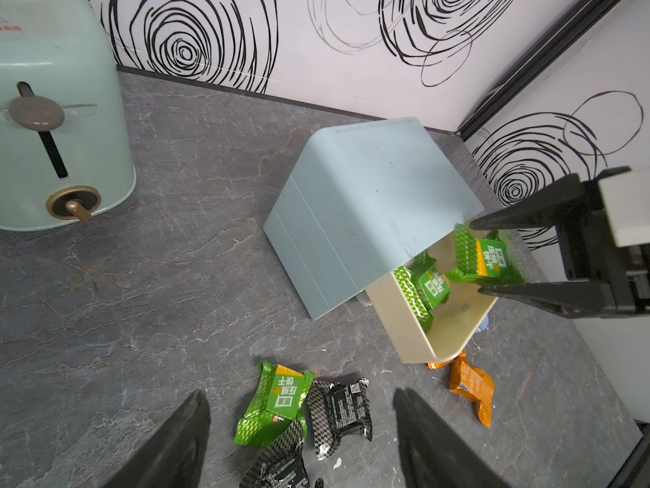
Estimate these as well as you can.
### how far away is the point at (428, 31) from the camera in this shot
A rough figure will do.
0.58 m

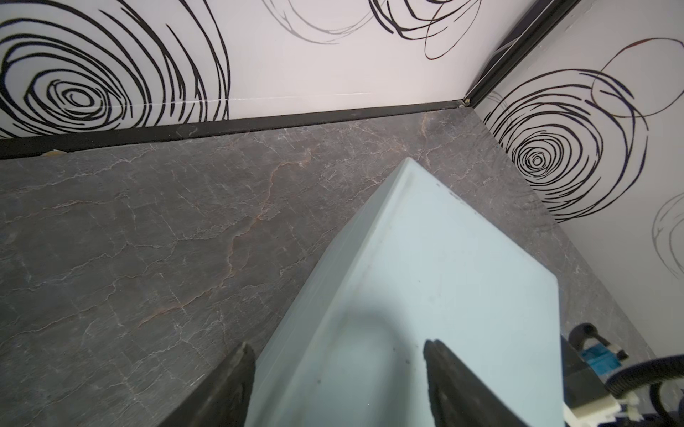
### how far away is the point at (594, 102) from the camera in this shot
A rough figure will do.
0.48 m

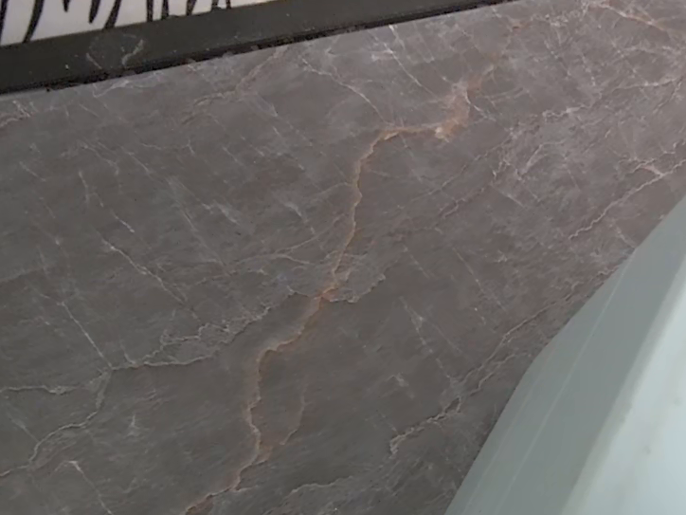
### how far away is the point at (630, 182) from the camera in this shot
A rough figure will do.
0.31 m

